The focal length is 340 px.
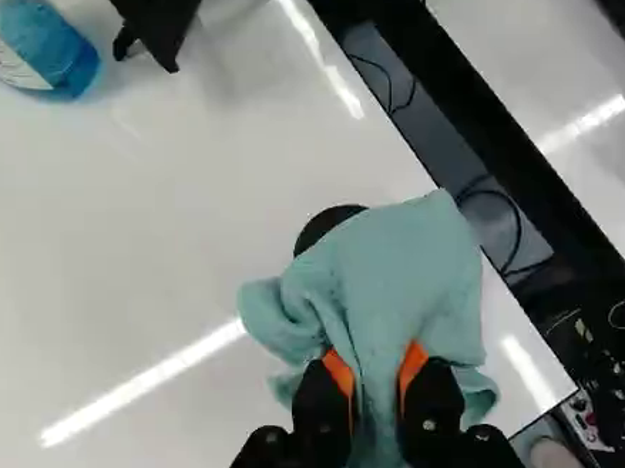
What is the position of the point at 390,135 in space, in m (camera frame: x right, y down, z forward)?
(0.069, -0.084, 0.307)

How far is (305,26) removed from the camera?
351mm

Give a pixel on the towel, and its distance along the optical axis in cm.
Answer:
(396,269), 13.4 cm

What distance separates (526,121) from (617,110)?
84mm

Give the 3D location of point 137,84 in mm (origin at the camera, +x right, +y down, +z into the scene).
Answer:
(-151, -128, 357)

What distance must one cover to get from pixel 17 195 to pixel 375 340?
355 millimetres

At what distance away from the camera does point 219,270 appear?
29.4 centimetres

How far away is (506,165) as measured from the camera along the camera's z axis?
0.307 meters

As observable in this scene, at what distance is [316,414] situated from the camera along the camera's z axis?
0.359 feet

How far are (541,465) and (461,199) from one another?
81.4 cm

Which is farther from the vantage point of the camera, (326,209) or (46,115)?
(46,115)

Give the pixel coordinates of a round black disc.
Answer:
(328, 224)

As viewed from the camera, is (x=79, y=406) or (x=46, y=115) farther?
(x=46, y=115)

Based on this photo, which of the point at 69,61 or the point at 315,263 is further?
the point at 69,61

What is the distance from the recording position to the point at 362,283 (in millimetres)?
130

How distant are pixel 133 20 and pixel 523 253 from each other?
102.2cm

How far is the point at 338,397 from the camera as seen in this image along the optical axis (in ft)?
0.360

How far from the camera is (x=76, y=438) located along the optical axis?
27.1 cm

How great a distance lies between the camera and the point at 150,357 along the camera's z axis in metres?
0.281
